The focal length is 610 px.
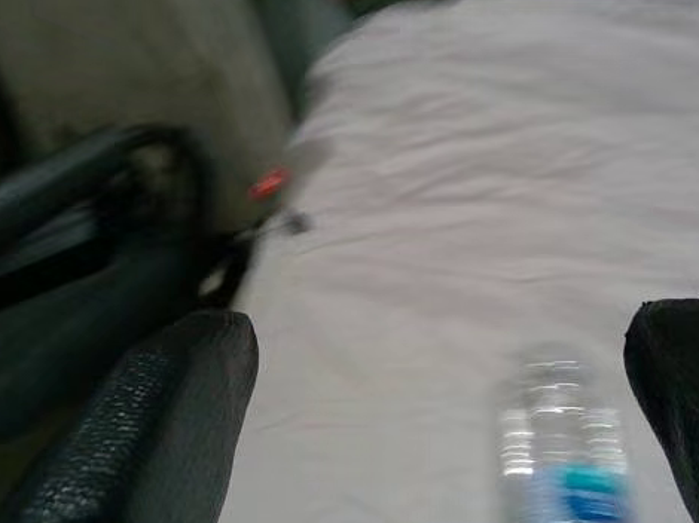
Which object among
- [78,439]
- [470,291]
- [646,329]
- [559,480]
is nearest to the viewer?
[78,439]

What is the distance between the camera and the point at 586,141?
579mm

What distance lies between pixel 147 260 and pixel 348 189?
258 mm

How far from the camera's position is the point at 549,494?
33.7cm

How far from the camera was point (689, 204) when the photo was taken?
48.7 cm

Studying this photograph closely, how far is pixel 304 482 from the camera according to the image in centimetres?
38.8

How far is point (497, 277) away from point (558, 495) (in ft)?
0.608

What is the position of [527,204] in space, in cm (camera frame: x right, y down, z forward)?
(15.8, -5.1, 53.0)

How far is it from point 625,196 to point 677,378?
478 millimetres

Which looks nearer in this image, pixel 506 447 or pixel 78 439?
pixel 78 439

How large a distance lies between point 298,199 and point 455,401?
0.299 m

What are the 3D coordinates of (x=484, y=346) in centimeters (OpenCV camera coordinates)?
(9.7, 6.2, 42.8)

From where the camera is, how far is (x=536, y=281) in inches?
18.16

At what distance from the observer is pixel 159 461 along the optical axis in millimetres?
64

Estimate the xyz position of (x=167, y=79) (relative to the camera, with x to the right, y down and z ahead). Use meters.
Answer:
(-0.167, -0.168, 0.582)

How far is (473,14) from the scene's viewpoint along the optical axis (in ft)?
2.778

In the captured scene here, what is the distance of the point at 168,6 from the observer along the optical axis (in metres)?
0.533

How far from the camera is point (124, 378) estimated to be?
0.073m

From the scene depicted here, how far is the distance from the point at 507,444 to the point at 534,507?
1.68 inches

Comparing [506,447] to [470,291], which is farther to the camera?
[470,291]

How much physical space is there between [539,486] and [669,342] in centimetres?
29.2

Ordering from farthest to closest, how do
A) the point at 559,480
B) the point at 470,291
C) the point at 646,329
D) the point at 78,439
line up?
the point at 470,291
the point at 559,480
the point at 646,329
the point at 78,439

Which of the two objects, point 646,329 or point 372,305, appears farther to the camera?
point 372,305
